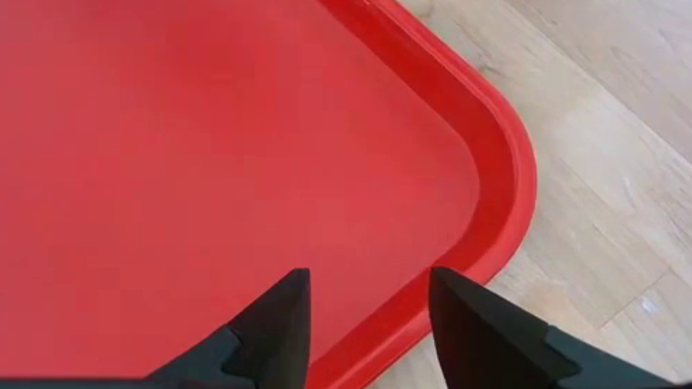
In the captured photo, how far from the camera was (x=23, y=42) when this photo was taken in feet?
0.898

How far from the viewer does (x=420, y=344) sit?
0.200m

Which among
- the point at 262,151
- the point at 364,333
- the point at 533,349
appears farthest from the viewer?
the point at 262,151

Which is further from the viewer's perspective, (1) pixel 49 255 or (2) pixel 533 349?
(1) pixel 49 255

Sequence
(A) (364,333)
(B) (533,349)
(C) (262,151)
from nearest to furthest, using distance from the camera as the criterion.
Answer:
(B) (533,349) < (A) (364,333) < (C) (262,151)

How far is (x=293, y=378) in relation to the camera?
8.0 cm

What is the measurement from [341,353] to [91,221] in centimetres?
14.6

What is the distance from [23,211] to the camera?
0.233 metres

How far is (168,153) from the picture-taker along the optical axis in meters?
0.240

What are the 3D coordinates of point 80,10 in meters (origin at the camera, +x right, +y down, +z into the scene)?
(-0.169, -0.117, 0.280)

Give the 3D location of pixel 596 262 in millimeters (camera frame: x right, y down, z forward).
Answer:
(113, 31, 208)

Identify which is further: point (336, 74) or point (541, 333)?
point (336, 74)

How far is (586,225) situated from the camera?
215mm

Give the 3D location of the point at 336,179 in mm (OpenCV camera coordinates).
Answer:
(-5, -7, 230)

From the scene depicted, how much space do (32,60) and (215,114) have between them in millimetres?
127

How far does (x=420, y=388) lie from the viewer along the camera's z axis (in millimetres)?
193

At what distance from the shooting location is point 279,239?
8.65 inches

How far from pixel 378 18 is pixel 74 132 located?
18.1cm

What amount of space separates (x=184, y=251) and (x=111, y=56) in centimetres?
13.5

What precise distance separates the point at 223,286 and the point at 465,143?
0.139 meters

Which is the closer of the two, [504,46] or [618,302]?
[618,302]

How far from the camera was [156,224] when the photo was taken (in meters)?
0.226

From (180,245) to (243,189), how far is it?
0.138ft
